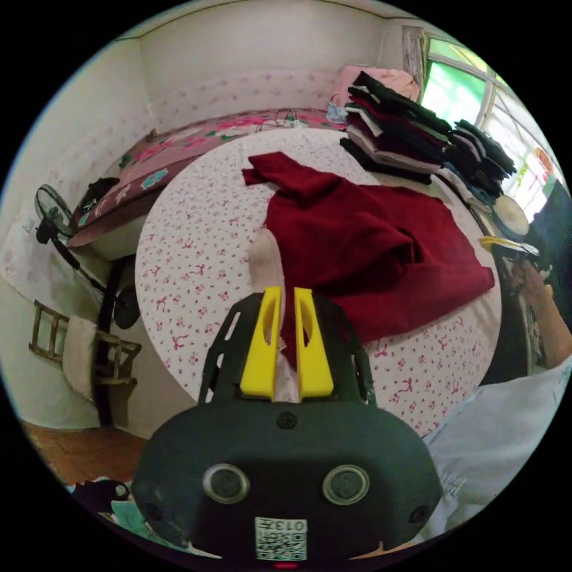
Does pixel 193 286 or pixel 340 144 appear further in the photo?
pixel 340 144

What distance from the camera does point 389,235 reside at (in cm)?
22.9

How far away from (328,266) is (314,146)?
0.663m

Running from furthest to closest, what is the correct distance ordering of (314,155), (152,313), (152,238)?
(314,155) → (152,238) → (152,313)

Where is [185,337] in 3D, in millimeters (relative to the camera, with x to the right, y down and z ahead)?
(-184, 85, 261)

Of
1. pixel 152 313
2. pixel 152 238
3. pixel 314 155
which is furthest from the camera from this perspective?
pixel 314 155

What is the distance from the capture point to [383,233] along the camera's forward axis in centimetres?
23.3

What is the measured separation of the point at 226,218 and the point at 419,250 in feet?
1.491

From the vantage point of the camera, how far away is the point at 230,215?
0.382 metres

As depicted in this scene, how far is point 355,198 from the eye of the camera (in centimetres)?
38.5

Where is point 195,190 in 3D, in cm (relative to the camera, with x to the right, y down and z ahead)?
(-29.9, -32.0, 43.9)

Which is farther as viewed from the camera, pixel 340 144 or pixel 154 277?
pixel 340 144

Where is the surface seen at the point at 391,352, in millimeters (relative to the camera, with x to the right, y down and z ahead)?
(184, 111, 252)

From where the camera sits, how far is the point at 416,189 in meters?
0.481

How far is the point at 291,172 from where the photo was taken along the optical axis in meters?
0.442

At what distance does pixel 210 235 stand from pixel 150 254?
176 millimetres

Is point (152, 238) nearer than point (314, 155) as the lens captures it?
Yes

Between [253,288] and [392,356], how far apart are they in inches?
10.98

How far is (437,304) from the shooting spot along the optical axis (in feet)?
0.872

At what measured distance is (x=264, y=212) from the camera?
384 millimetres

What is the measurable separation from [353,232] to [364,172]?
44.9cm

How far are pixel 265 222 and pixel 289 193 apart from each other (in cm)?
11.7

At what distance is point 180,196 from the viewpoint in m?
0.434
